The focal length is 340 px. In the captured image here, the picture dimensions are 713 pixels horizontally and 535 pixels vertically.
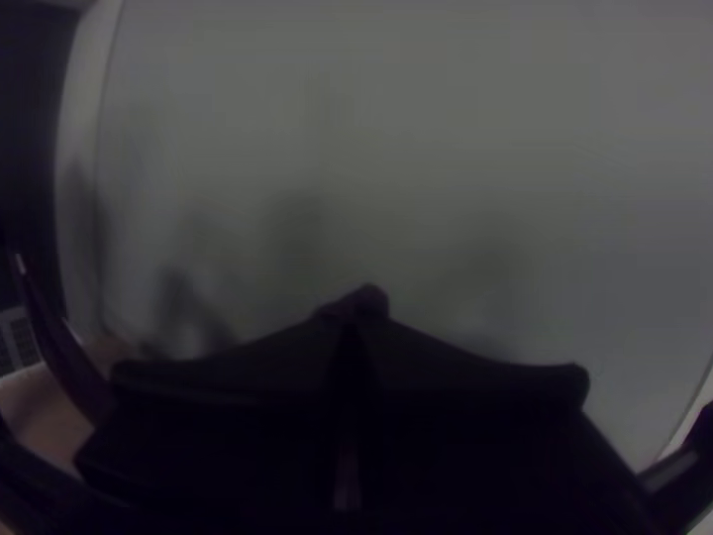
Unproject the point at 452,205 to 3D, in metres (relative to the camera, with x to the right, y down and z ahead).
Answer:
(0.162, -0.102, 0.553)

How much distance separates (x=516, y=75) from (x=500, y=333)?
0.451 m

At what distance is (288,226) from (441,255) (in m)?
0.306

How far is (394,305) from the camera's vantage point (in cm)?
63.0

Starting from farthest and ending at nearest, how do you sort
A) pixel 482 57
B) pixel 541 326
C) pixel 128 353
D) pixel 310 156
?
pixel 128 353
pixel 310 156
pixel 541 326
pixel 482 57

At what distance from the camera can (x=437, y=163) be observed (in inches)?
21.47

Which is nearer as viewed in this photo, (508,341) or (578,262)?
(578,262)

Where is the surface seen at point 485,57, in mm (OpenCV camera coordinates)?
(225, -350, 469)

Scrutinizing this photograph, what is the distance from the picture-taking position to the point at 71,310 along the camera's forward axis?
4.246ft

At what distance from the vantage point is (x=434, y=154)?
543 millimetres

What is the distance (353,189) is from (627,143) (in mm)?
512

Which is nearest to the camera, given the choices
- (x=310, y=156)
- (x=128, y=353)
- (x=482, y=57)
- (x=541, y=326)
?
(x=482, y=57)

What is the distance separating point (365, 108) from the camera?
1.859 ft

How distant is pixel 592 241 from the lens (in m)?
0.474

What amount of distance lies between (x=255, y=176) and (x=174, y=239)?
0.327 metres

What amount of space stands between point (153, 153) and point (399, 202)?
0.702m

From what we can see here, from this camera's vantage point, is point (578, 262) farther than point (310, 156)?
No

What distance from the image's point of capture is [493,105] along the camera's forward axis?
48.7 centimetres

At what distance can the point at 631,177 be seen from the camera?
0.422 metres

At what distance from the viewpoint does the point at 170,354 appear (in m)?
0.936

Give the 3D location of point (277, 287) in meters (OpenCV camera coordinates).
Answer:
(-0.168, 0.045, 0.717)

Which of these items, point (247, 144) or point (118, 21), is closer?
point (247, 144)

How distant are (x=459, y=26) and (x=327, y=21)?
0.268 metres
